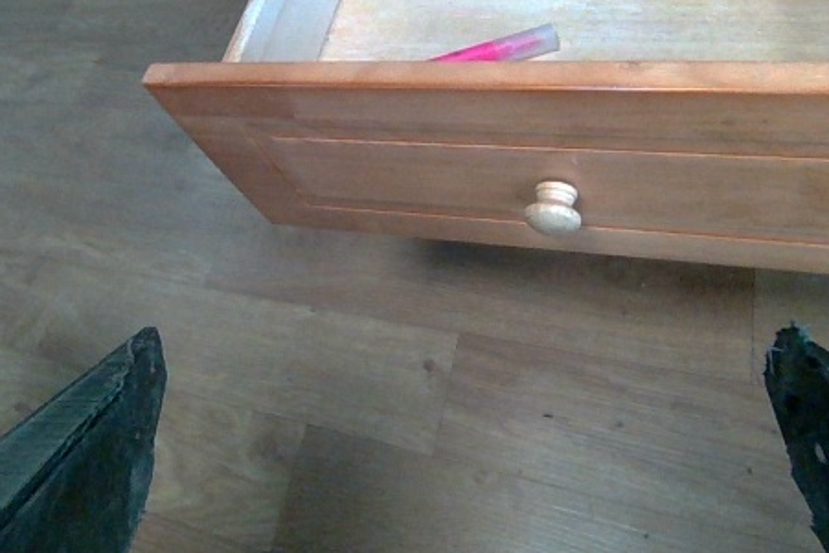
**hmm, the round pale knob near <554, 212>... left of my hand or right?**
right

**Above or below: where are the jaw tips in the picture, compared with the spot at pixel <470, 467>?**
above

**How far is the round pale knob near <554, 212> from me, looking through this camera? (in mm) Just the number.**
316

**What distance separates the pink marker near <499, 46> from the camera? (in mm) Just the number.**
414

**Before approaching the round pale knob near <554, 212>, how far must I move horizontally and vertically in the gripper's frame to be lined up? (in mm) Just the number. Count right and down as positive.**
(62, 99)

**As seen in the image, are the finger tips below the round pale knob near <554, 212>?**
yes

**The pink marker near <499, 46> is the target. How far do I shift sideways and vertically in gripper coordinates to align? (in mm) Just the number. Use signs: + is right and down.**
(52, 70)

